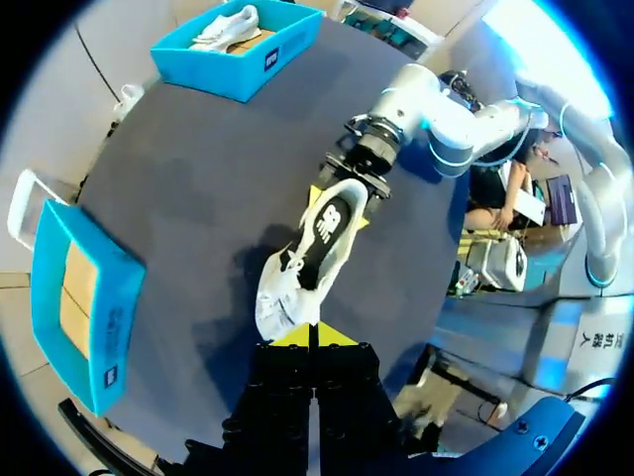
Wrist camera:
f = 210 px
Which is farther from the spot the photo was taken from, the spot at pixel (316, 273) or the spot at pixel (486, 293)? the spot at pixel (486, 293)
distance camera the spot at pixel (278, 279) 30.1 cm
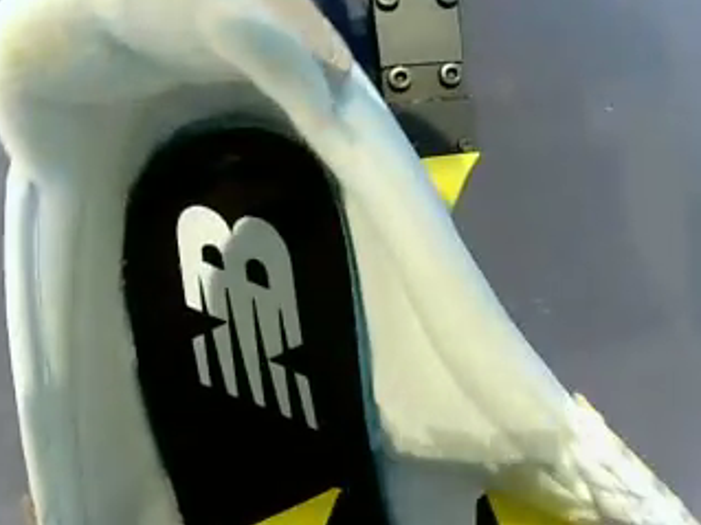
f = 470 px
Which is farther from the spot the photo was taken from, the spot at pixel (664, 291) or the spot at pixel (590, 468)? the spot at pixel (664, 291)
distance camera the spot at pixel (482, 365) 8.4 cm
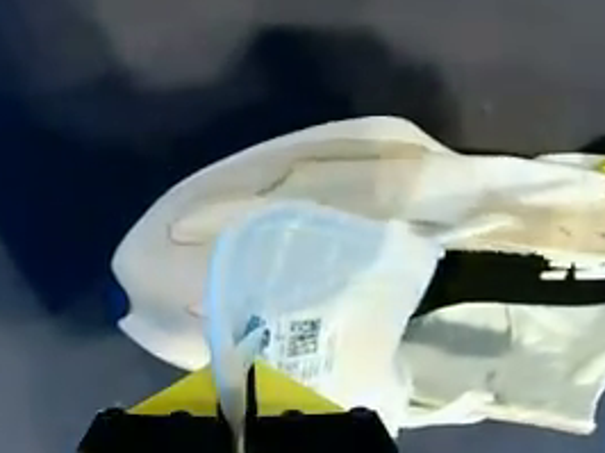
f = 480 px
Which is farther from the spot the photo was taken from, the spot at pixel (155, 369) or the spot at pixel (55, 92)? the spot at pixel (155, 369)
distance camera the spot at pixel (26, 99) 19.9 cm
